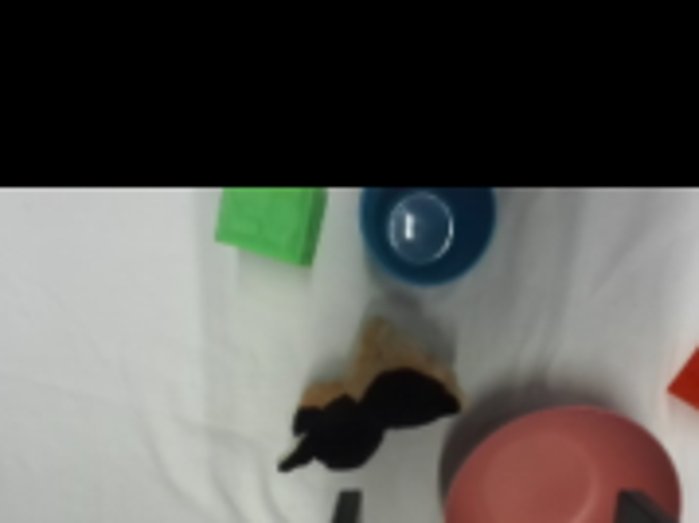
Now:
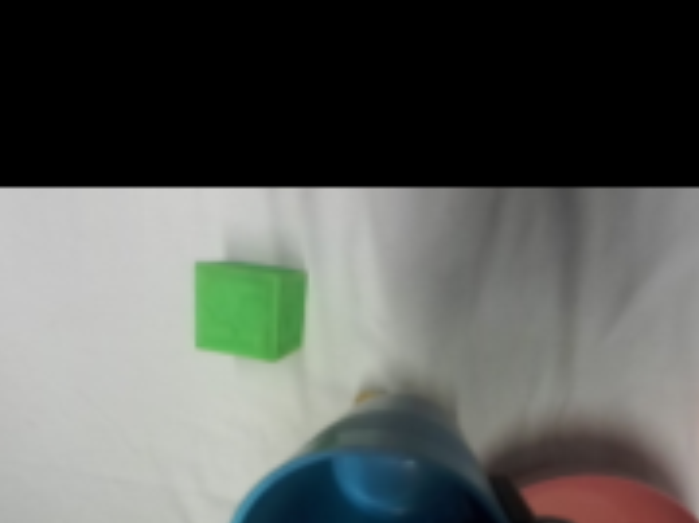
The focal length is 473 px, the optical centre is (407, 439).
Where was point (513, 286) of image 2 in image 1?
[522, 237]
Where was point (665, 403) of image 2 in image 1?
[637, 361]
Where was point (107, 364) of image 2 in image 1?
[85, 261]
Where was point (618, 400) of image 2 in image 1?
[599, 354]
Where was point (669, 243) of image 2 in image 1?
[655, 218]
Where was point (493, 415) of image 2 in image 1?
[489, 358]
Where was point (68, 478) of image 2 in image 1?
[10, 388]
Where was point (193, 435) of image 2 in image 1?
[175, 350]
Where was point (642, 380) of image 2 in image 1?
[620, 338]
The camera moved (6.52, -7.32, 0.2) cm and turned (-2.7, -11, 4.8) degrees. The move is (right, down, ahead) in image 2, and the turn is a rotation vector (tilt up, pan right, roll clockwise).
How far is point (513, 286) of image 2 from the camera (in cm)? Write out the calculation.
In image 1: (522, 237)
Lens distortion: small
Corrected for the turn = (522, 237) rotated by (2.7, 11, -4.8) degrees = (608, 182)
Parallax in y = 182 - 286 = -104 px
Pixels from centre = 182 - 439 = -257 px
Depth = (focal length · move down - pixels from centre · move ahead) / parallax = (473 · (-7.32) - (-257) · 0.2) / (-104) = (-3462.36 - (-51.4)) / (-104) = -3410.96 / (-104) = 32.8 cm
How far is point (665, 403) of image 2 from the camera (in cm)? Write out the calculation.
In image 1: (637, 361)
Lens distortion: small
Corrected for the turn = (637, 361) rotated by (2.7, 11, -4.8) degrees = (756, 301)
Parallax in y = 301 - 403 = -102 px
Pixels from centre = 301 - 439 = -138 px
Depth = (focal length · move down - pixels from centre · move ahead) / parallax = (473 · (-7.32) - (-138) · 0.2) / (-102) = (-3462.36 - (-27.6)) / (-102) = -3434.76 / (-102) = 33.7 cm
